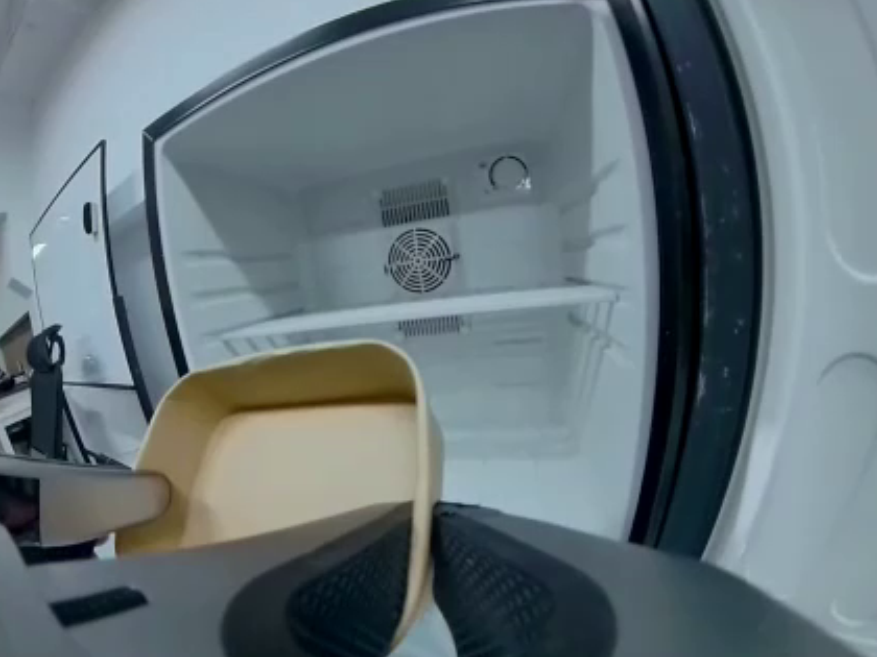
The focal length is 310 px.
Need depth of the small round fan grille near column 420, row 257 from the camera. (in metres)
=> 0.387m
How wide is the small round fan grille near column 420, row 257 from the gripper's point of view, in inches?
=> 3.3in
